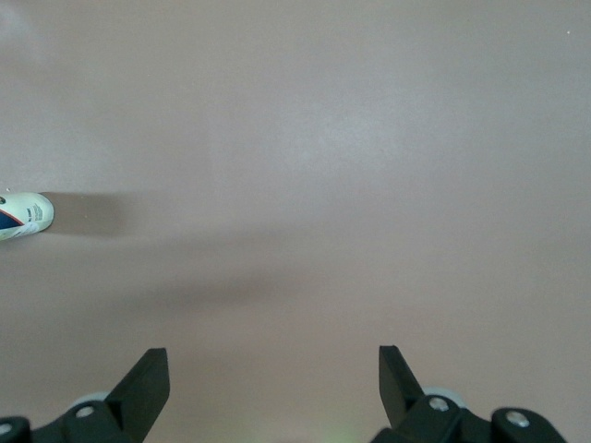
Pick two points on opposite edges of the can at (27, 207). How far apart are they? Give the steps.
True size ≈ 7.0 cm
Endpoints: (27, 193), (27, 234)
Size in the image = 234 - 193 = 41 px
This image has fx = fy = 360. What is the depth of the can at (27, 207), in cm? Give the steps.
Depth = focal length · true size / size in the image = 360 · 7.0 / 41 = 61.5 cm
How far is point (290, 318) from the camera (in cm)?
68.4
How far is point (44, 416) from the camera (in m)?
0.70
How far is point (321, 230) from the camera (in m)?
0.66
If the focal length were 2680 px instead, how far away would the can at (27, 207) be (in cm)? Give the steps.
Depth = focal length · true size / size in the image = 2680 · 7.0 / 41 = 457.6 cm
